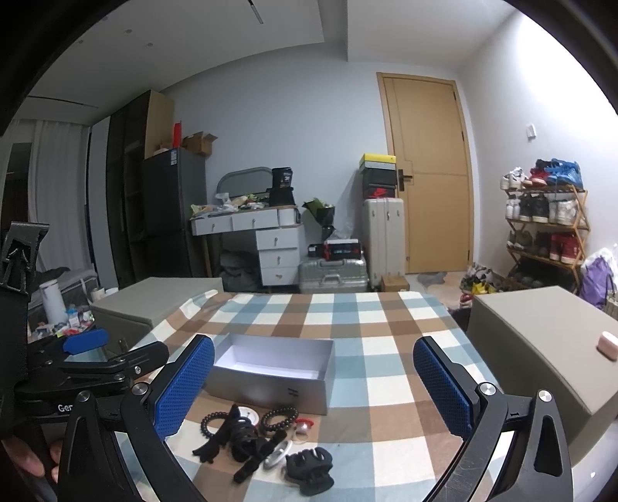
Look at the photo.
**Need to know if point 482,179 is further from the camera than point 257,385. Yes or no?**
Yes.

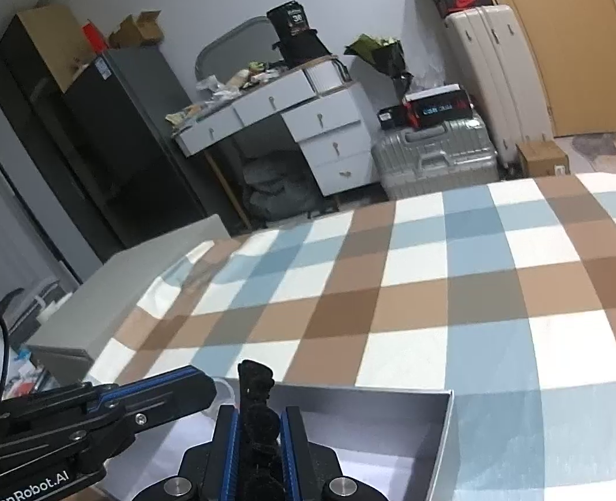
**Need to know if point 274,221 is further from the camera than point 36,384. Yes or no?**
Yes.

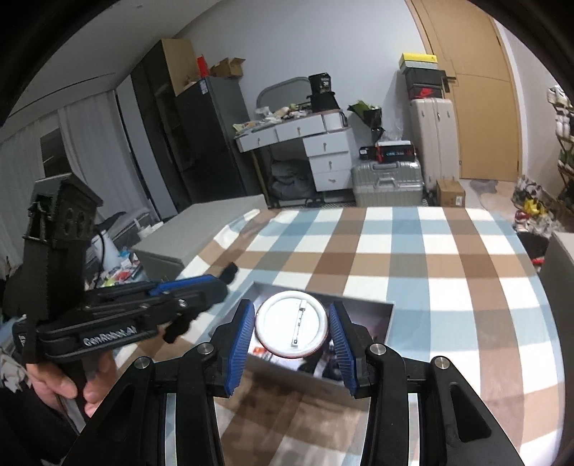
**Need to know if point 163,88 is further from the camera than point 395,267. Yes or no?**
Yes.

